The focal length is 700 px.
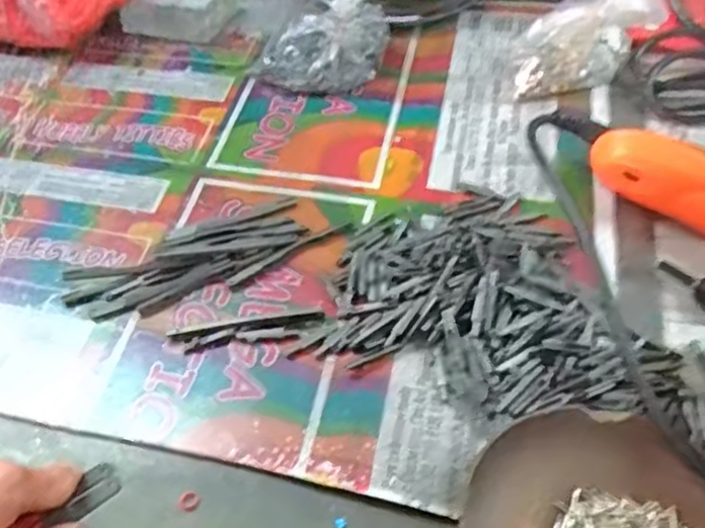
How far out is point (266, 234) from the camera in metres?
0.39

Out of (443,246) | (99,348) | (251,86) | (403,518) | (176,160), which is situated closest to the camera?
(403,518)

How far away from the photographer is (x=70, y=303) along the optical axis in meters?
0.35

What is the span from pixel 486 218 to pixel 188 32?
275mm

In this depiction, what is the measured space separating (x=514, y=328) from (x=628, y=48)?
262 millimetres

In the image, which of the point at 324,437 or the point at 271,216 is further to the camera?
the point at 271,216

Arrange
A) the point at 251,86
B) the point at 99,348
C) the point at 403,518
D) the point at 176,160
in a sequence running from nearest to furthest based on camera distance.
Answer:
the point at 403,518, the point at 99,348, the point at 176,160, the point at 251,86

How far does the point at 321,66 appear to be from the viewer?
475 mm

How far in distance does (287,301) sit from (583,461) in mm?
156

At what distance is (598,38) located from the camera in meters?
0.48

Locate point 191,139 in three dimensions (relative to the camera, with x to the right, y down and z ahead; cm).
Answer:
(-10.5, -8.1, 45.2)

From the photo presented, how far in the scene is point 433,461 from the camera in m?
0.30

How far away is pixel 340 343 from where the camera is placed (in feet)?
1.13

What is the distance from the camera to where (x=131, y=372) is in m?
0.33

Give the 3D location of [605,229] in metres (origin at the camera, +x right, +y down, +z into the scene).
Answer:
(0.134, -0.018, 0.403)

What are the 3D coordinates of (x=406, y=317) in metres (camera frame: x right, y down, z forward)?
(0.025, 0.026, 0.347)

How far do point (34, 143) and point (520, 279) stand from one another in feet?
1.03

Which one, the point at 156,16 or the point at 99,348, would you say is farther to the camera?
the point at 156,16

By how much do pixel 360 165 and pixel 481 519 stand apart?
0.24 metres

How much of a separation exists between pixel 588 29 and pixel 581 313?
21.1 centimetres

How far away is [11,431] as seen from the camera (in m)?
0.30

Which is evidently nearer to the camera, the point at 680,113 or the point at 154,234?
the point at 154,234

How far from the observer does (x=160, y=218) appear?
1.317 feet
